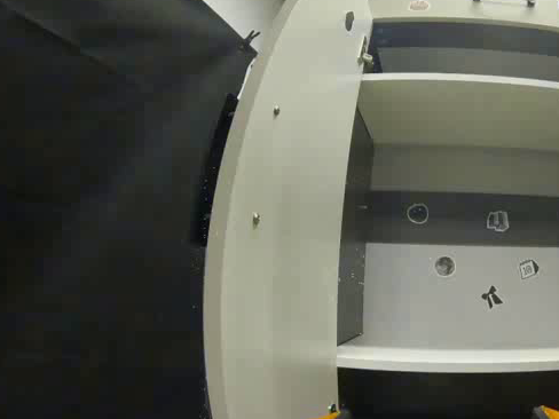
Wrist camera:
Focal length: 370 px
Question: Which sits in front relative to the camera, the spot at [300, 29] or the shoe cabinet at [504, 110]?
Answer: the spot at [300, 29]

Question: Is it the spot at [237, 56] or the spot at [399, 5] that's closer to the camera?
Answer: the spot at [399, 5]

Question: Which of the spot at [252, 404] and the spot at [142, 180] is the camera farther from?
Answer: the spot at [142, 180]

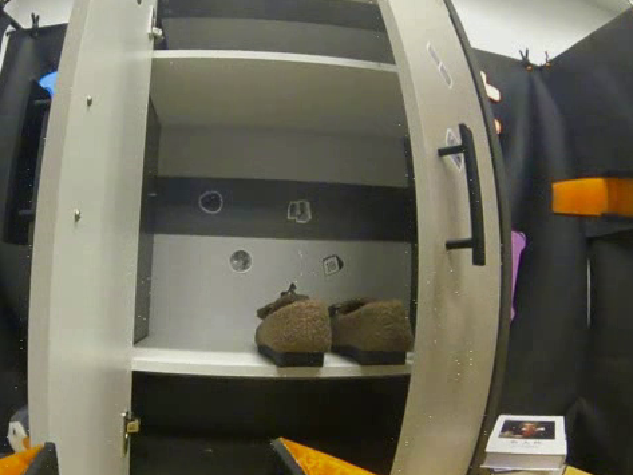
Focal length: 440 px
Question: Is it the spot at [304, 406] or the spot at [24, 383] that's closer to the camera?
Answer: the spot at [304, 406]

